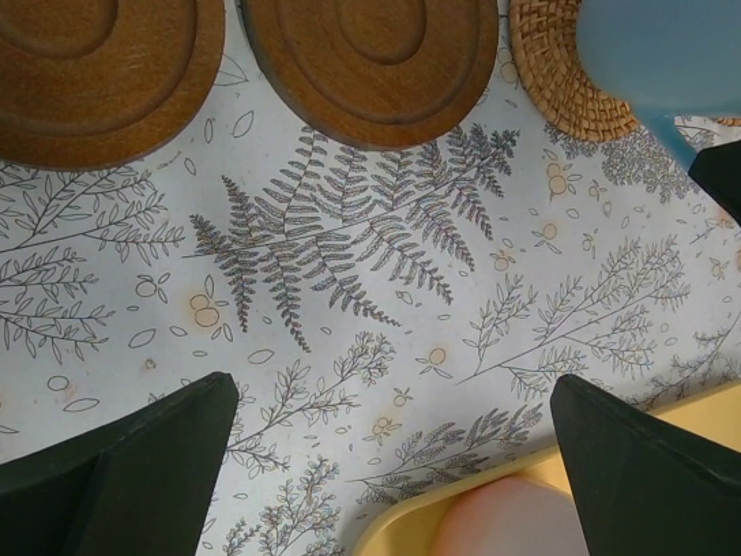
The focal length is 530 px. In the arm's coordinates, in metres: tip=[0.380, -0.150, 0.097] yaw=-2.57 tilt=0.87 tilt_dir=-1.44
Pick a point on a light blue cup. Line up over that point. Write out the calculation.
Light blue cup: at (718, 51)
Where the gripper would land: (306, 341)
Gap right in the image ≈ 0.115 m
Gap up in the image ≈ 0.105 m
Image right, in the arm's axes = (cos(yaw), sin(yaw)) = (cos(-2.57), sin(-2.57)) = (-0.841, -0.541)
Image up, in the arm's axes = (-sin(yaw), cos(yaw)) = (0.541, -0.841)
Move = gap right × image right + gap up × image up = 0.115 × (-0.841, -0.541) + 0.105 × (0.541, -0.841) = (-0.040, -0.151) m
Goal = tip + move = (0.380, -0.150) + (-0.040, -0.151) = (0.340, -0.301) m
Length of the move = √((-0.040)² + (-0.151)²) = 0.156 m
Lined up before moving (within 0.02 m)? 0.156 ≥ 0.02, so no
